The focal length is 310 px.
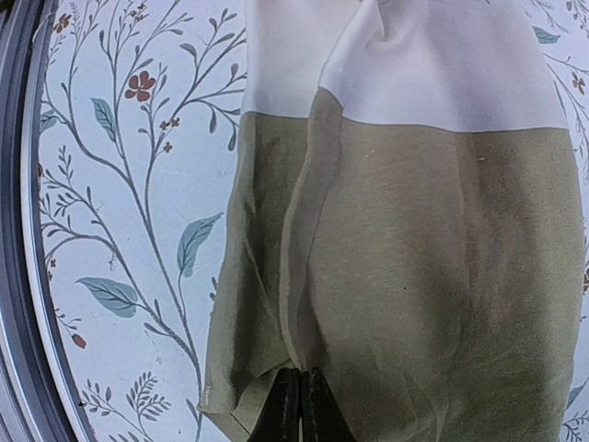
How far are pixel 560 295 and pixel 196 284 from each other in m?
0.156

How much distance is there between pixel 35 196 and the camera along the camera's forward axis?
0.120 m

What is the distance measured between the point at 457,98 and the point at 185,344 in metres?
0.152

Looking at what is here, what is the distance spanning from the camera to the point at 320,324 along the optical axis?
108 mm

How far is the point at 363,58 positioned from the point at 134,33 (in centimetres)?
11.3

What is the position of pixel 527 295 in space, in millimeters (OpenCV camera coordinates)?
(96, 32, 103)

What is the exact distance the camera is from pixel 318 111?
11.5 centimetres

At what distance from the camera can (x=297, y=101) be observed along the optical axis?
11.8 centimetres

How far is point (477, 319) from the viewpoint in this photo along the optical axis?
10.4cm

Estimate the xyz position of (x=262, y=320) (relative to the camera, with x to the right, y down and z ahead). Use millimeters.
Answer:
(-12, 37, 109)

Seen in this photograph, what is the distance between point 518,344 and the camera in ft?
0.333

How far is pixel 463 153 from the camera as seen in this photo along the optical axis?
111 mm

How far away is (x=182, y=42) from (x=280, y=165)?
0.078 m

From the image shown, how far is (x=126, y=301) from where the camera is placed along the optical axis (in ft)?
0.378
